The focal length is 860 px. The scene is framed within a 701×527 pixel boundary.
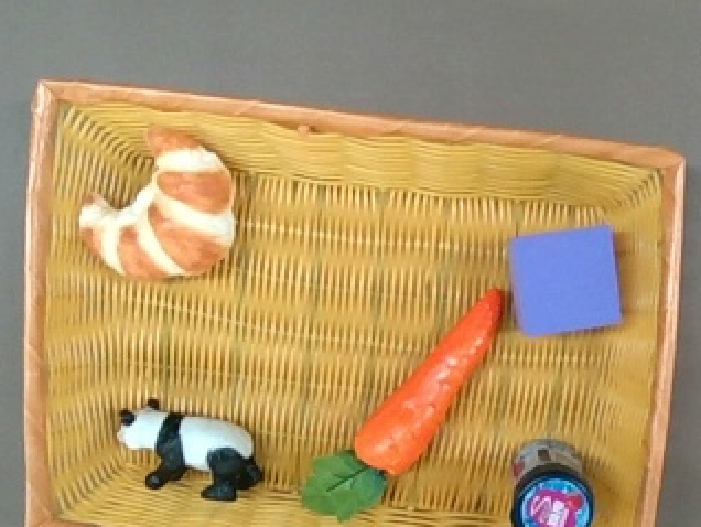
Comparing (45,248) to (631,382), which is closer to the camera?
(631,382)

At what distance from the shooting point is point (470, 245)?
1.880 feet

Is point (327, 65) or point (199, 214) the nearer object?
point (199, 214)

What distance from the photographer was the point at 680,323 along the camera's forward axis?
55.5 cm

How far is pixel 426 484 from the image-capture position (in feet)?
1.884

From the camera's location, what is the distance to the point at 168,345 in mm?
602

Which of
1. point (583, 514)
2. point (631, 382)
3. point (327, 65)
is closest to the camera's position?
point (583, 514)

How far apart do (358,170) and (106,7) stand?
0.662ft

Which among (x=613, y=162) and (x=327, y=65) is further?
(x=327, y=65)

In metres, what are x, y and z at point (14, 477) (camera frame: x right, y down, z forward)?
(-0.233, 0.151, 0.622)

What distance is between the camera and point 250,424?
0.593 meters

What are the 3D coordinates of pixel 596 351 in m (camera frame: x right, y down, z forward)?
(0.164, 0.058, 0.551)

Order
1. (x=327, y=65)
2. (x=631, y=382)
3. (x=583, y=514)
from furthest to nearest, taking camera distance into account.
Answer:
1. (x=327, y=65)
2. (x=631, y=382)
3. (x=583, y=514)

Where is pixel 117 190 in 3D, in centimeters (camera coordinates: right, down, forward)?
(-14.9, -4.6, 59.6)

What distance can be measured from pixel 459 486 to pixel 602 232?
0.201m

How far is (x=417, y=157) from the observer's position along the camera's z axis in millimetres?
541

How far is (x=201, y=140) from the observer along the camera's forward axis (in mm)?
568

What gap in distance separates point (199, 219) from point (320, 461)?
17.0cm

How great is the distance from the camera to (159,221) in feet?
1.819

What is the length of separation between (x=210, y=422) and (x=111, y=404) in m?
0.074

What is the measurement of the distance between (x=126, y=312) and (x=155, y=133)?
12.3 centimetres

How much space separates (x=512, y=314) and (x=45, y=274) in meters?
0.294

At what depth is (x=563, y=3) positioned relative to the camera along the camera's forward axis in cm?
57.0
